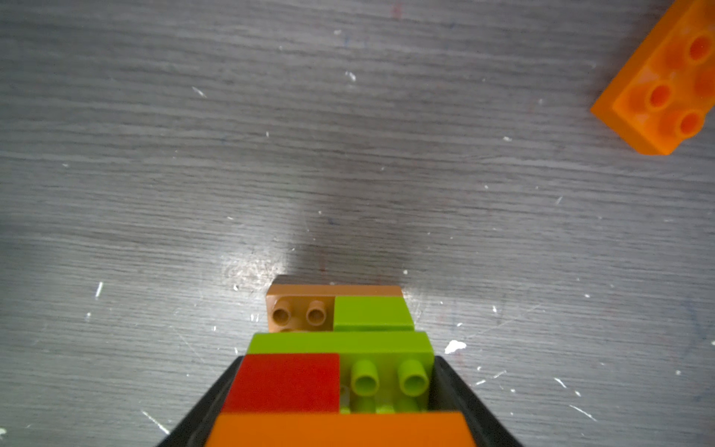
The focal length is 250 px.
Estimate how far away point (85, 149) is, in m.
0.108
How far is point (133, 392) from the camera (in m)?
0.144
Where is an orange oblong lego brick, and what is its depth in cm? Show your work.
Position in the image: (440, 427)
Opposite edges: (212, 429), (468, 429)
Size in the image = 468 - 212 = 256 px
True size ≈ 6.2 cm
Depth = focal length × true size / size in the image = 250 × 6.2 / 256 = 6.1 cm
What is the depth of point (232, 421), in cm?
6.4
